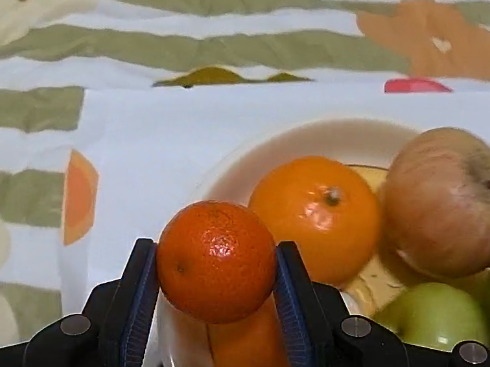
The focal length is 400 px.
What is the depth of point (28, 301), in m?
0.375
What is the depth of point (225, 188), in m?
0.186
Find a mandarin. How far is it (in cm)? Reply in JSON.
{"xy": [217, 254], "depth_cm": 10.3}
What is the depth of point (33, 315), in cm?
37.1
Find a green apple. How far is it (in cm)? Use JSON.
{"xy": [437, 315], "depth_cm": 12.5}
